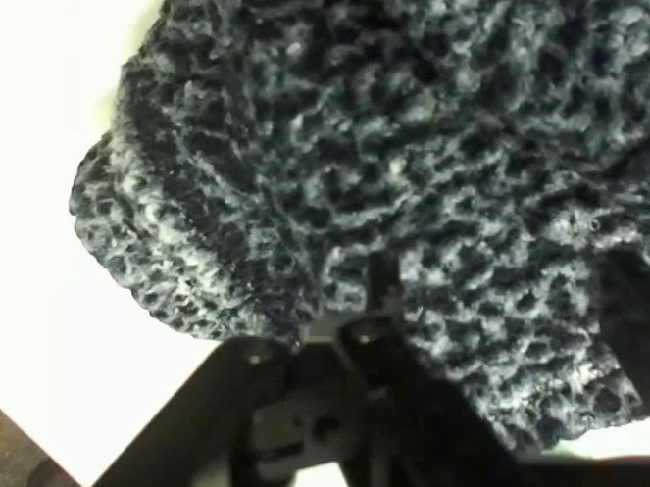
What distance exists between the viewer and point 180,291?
0.983 feet

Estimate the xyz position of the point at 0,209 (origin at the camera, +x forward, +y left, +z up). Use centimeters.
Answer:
(34.5, 15.1, 1.6)

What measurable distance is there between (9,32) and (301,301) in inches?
6.80

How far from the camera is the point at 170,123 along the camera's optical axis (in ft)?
0.88

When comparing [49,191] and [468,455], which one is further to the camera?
[49,191]

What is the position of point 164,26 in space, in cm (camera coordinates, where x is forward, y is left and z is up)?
(27.9, 6.2, 8.4)

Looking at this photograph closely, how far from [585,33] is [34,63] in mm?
241

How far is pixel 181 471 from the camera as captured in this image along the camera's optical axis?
0.09 metres

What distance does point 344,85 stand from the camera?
20.4 centimetres

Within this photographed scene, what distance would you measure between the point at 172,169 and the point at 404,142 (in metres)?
0.10

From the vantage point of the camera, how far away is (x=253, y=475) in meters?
0.12

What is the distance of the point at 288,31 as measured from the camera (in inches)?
8.07

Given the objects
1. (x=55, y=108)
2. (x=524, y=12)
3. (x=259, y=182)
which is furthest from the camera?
(x=55, y=108)

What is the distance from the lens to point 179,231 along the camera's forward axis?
0.27 meters

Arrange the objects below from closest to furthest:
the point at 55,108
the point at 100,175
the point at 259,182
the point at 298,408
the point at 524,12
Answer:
1. the point at 298,408
2. the point at 524,12
3. the point at 259,182
4. the point at 100,175
5. the point at 55,108

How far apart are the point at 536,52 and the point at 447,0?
27 millimetres

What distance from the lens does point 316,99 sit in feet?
0.67

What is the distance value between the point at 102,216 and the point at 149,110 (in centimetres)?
4.5

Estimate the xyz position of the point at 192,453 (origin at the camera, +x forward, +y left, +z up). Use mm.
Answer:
(97, 17, -27)

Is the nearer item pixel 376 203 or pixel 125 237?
pixel 376 203

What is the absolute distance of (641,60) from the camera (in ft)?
0.57

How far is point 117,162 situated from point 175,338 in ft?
0.40

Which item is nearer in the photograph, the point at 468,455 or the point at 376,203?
the point at 468,455
